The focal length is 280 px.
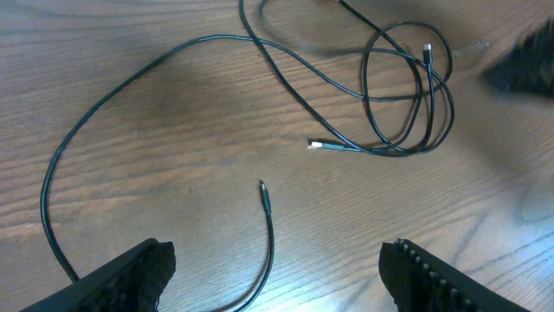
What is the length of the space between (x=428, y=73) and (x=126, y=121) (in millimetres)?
405

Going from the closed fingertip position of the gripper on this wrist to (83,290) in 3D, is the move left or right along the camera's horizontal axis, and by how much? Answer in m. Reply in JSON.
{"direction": "left", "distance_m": 0.043}

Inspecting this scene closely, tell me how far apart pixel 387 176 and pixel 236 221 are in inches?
7.79

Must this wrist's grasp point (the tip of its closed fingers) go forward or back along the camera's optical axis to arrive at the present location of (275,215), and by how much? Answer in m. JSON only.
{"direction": "forward", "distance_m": 0.222}

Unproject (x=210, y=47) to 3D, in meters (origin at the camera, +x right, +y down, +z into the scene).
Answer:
(-0.084, -0.134, 0.346)

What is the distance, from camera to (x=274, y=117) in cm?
34.4

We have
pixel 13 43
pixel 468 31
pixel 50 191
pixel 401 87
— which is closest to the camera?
pixel 50 191

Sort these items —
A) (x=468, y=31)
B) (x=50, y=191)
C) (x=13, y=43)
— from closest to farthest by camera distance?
(x=50, y=191)
(x=13, y=43)
(x=468, y=31)

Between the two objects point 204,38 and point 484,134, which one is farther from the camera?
point 484,134

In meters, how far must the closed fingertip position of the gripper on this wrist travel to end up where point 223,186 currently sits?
0.225

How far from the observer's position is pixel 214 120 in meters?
0.327

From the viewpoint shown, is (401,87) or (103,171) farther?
(401,87)

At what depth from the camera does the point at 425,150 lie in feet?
1.246

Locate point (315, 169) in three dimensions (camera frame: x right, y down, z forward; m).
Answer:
(0.044, 0.016, 0.341)

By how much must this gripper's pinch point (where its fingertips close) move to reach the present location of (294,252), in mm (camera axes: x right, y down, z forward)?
(18, 73, 218)

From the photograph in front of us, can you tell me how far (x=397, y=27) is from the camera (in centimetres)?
42.1

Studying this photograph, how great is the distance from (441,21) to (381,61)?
14.6 cm

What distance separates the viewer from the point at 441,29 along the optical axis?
44.0cm

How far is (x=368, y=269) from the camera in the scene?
0.327 m

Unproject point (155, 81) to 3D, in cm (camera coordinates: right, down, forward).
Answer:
(-14.2, -8.6, 32.1)

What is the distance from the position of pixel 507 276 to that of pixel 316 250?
0.269 meters

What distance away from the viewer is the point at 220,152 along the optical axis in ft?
1.048

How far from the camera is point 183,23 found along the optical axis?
0.345 metres

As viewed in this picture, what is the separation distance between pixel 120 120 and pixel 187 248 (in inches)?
6.08

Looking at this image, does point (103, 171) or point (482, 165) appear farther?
point (482, 165)

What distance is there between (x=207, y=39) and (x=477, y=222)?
42.7 cm

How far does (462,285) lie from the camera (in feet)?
0.213
